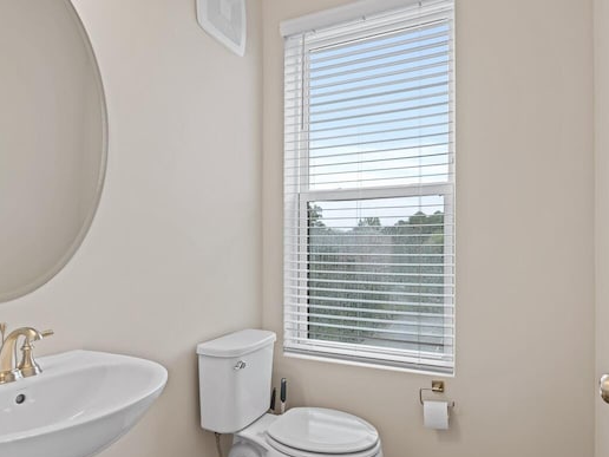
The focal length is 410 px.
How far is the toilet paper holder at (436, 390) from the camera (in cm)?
177.3
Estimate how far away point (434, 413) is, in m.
1.71
